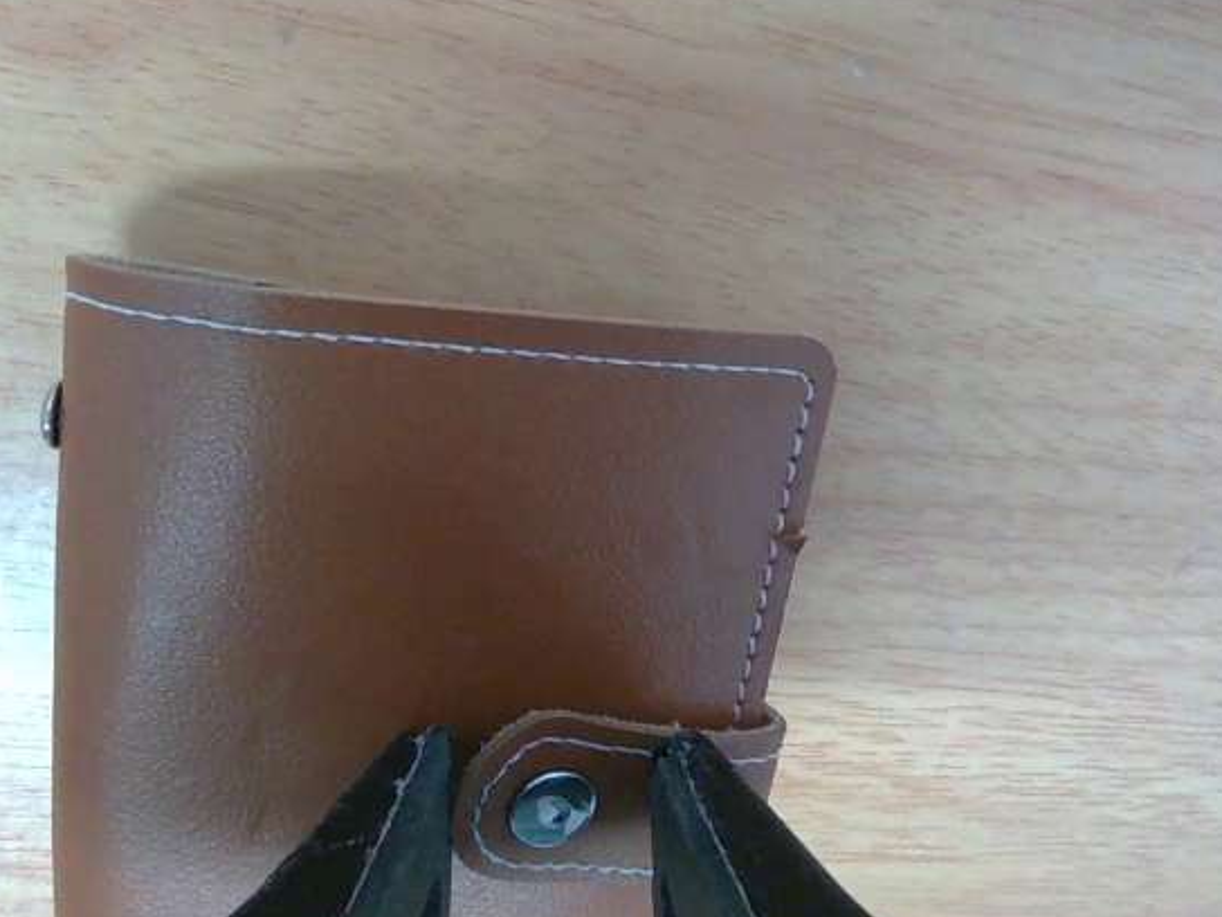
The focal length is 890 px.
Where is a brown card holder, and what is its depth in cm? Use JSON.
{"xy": [356, 522], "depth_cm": 8.5}
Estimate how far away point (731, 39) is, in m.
0.096
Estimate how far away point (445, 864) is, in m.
0.092
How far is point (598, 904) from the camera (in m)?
0.100
